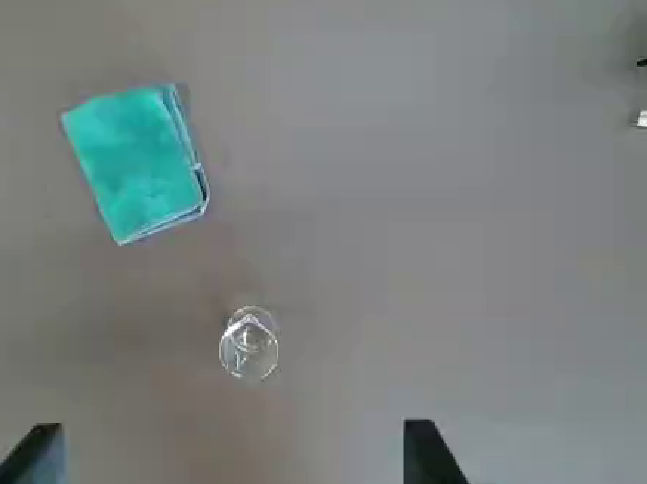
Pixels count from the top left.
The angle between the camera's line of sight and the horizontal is 79 deg.
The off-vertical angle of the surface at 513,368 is 90 deg.
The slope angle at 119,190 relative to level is 5 deg.
